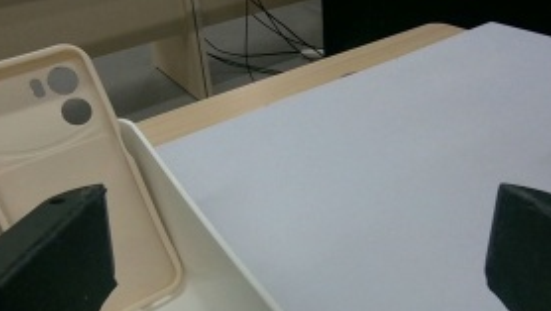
Seen from the camera, the phone case at <58, 167> lies at a depth of 10 in.
The photo places the point at <385, 207> at a depth of 13 in.
Of the point at <385, 300> and the point at <226, 175>, the one nearer the lens is the point at <385, 300>.
The photo places the point at <320, 28> at a depth of 92 in.
In this image, the point at <62, 4> is behind the point at <131, 284> by roughly 42 in.
The distance from the camera to the point at <137, 173> is 10 in.
distance from the point at <137, 173> to the point at <385, 300> is roughly 7 in
